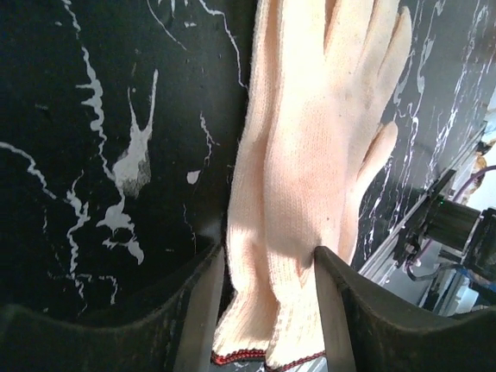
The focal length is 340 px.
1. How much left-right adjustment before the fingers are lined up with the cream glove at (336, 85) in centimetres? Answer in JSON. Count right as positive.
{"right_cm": 2.9}
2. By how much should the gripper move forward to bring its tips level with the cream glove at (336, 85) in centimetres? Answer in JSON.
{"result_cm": 5.4}
